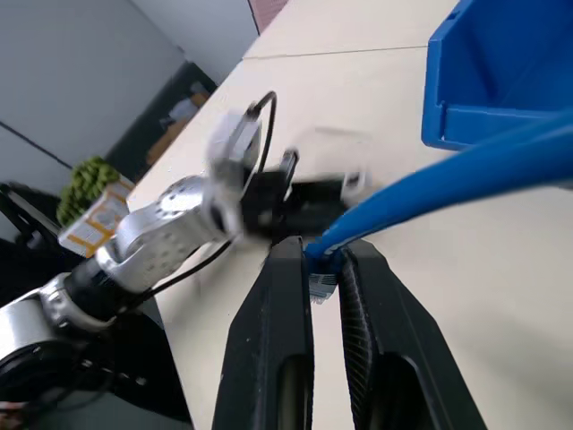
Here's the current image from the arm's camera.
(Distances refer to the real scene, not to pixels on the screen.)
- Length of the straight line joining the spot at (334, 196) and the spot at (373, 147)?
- 64 millimeters.
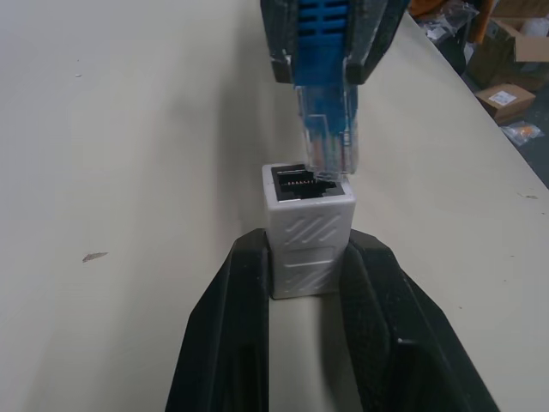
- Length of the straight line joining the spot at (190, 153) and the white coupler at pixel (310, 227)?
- 80 millimeters.
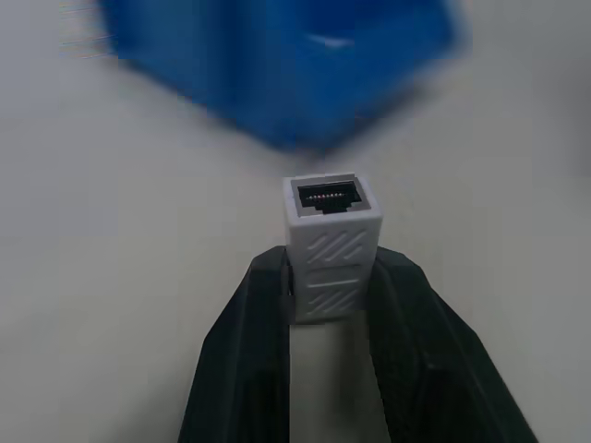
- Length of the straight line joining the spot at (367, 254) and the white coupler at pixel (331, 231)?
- 11 millimeters.
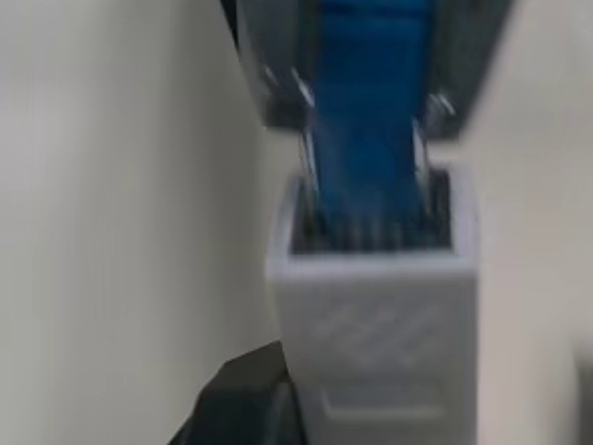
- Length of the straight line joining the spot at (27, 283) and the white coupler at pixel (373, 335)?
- 60 millimeters.
